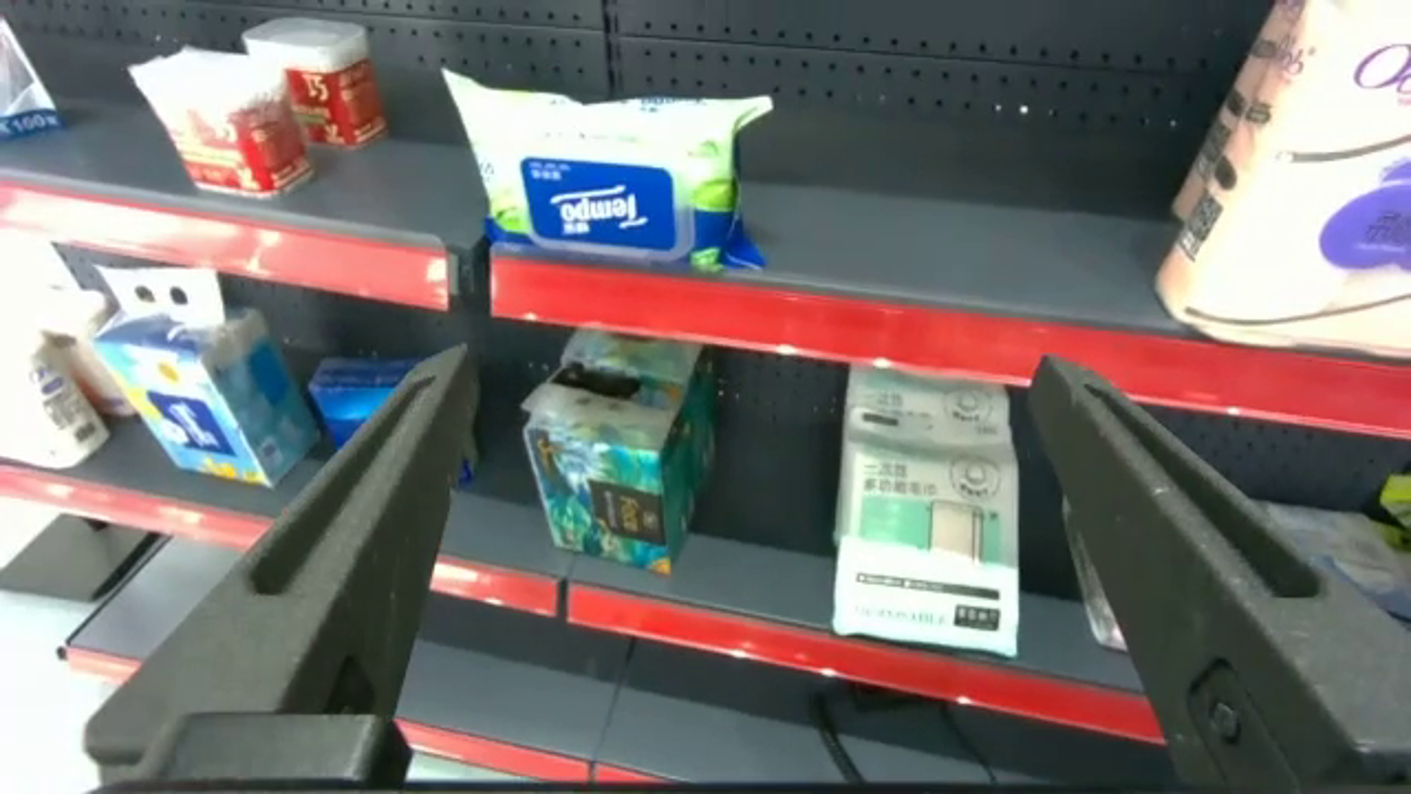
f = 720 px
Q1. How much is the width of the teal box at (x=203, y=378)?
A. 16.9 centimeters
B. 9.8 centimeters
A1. A.

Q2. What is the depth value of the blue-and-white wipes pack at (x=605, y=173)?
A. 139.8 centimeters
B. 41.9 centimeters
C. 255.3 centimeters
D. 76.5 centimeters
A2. B.

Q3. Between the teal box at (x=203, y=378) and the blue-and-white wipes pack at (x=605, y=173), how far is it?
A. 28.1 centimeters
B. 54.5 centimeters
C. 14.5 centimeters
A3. B.

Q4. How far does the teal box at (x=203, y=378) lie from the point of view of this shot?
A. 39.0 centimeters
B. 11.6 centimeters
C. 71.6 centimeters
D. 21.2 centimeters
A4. C.

